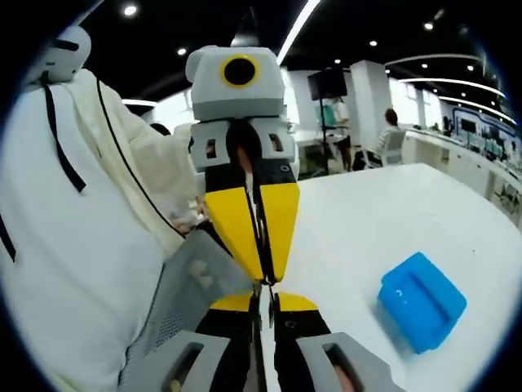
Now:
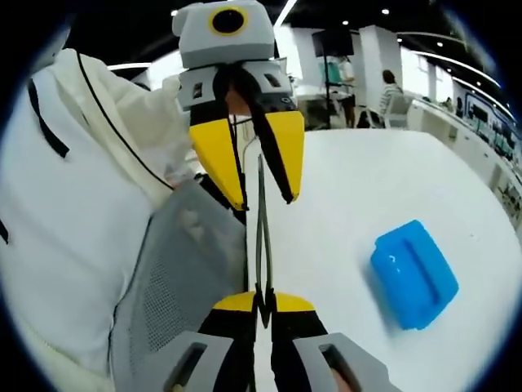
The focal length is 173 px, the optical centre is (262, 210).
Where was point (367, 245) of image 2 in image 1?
[373, 283]
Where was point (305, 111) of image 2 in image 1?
[303, 157]
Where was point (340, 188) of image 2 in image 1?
[343, 233]
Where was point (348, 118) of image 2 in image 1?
[345, 160]
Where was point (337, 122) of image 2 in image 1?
[334, 166]
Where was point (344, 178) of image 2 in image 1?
[347, 223]
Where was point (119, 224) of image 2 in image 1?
[132, 269]
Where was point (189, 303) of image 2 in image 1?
hidden
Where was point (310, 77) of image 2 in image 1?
[307, 122]
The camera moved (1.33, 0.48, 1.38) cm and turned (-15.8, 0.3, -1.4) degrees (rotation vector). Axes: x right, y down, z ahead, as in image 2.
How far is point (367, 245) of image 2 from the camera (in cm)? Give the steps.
Match in image 1: (373, 283)
Lens distortion: too large to triangulate
Estimated depth: about 27.6 cm
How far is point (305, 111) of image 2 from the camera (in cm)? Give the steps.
Match in image 1: (303, 157)
Lens distortion: too large to triangulate
Estimated depth: about 237.6 cm
